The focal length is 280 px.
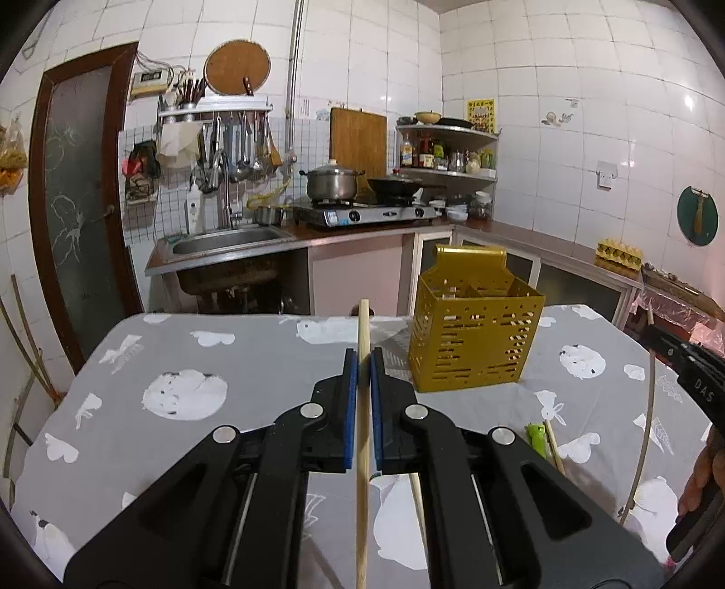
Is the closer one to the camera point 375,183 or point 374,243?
point 374,243

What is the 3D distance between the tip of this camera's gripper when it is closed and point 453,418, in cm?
21.3

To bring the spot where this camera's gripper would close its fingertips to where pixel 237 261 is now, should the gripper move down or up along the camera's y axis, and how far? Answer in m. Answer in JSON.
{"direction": "up", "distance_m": 0.136}

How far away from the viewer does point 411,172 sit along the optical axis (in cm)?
187.4

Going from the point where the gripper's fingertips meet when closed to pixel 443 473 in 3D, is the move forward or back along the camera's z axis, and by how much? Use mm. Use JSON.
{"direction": "back", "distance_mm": 84}

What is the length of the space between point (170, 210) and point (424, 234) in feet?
4.36

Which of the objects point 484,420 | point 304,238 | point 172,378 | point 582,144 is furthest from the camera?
point 582,144

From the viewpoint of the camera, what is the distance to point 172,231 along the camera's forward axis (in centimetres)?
117.6

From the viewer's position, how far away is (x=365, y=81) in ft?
4.91

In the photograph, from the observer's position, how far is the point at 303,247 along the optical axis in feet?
3.40

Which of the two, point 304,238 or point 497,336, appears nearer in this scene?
point 497,336

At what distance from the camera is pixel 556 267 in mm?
1088

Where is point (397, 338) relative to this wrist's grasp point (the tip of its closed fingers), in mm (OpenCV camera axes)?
(53, 40, 289)

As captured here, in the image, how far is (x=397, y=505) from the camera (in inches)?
7.31

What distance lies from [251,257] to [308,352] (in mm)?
740

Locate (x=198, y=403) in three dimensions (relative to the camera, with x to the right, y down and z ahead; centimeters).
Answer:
(-19.6, 13.7, 27.3)

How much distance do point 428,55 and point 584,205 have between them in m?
1.70

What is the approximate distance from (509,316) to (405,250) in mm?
1170

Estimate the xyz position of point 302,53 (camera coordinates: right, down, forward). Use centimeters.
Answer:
(-35.7, -139.1, 118.8)

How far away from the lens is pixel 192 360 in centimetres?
34.0

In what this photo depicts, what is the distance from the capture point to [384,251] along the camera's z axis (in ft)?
4.47

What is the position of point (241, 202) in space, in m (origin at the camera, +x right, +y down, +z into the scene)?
(-0.629, -0.449, 1.311)

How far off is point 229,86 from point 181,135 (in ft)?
1.34

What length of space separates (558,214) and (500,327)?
1.71m

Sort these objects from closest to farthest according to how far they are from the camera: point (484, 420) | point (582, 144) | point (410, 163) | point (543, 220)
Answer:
1. point (484, 420)
2. point (582, 144)
3. point (543, 220)
4. point (410, 163)

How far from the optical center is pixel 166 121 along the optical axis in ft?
2.91

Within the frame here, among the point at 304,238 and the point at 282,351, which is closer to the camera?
the point at 282,351
